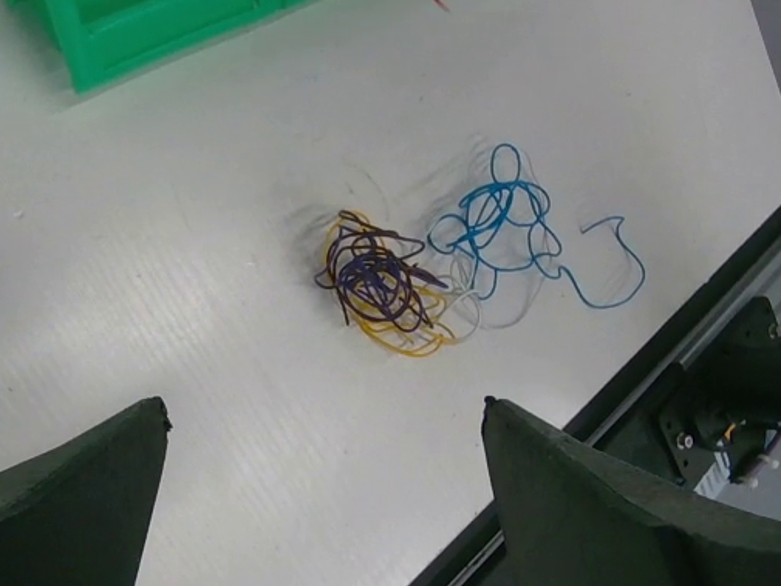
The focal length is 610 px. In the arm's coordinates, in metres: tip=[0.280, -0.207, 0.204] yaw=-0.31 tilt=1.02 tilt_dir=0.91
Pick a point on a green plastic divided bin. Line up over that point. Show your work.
Green plastic divided bin: at (115, 16)
Spot straight below the gripper: (151, 389)
Gap right in the picture ~ -0.030 m
Gap up in the picture ~ 0.168 m
Picture right, in the arm's axes = (cos(yaw), sin(yaw)) = (cos(-0.31), sin(-0.31)) = (0.952, -0.305)
Picture up, in the arm's axes = (-sin(yaw), cos(yaw)) = (0.305, 0.952)
Move = gap right * picture right + gap up * picture up = -0.030 * (0.952, -0.305) + 0.168 * (0.305, 0.952) = (0.023, 0.169) m
New position = tip + move = (0.280, -0.207) + (0.023, 0.169) = (0.303, -0.038) m
Distance to move = sqrt(0.023**2 + 0.169**2) = 0.171 m
Lined up to begin with (within 0.02 m)? 0.171 >= 0.02, so no
